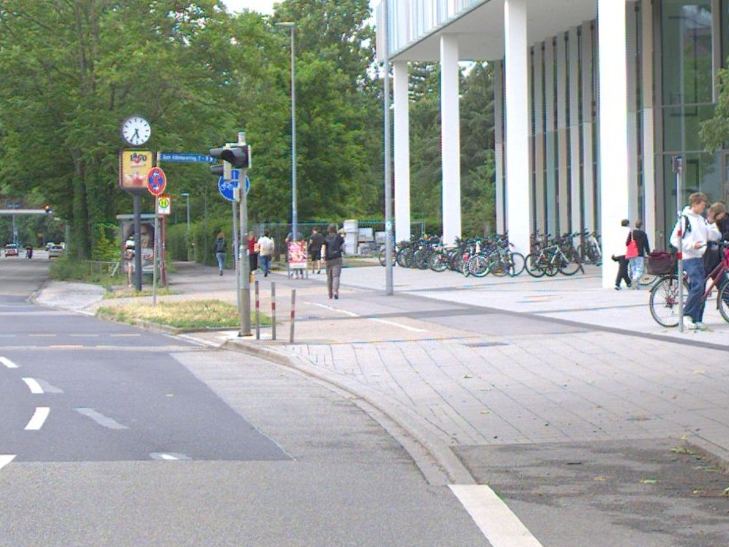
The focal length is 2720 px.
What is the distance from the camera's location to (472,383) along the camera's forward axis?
28.3 m

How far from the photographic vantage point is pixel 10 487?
1651 cm

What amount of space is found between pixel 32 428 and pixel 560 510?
773 cm

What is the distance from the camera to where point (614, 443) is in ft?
64.5

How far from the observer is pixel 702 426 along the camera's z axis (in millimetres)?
20778

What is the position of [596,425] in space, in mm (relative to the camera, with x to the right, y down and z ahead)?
(1821, 1183, 21386)

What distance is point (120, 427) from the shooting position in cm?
2222

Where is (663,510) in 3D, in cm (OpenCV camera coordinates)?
(170, 134, 1553)

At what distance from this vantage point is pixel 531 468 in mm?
17969

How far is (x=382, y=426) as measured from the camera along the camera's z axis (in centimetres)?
2256

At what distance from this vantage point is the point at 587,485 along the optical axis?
16.9m

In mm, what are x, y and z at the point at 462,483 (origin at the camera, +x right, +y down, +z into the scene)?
(622, 1317, 17253)

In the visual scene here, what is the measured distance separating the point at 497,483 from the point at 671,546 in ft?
11.5

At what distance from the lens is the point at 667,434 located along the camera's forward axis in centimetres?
2011

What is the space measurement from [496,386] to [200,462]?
930 centimetres
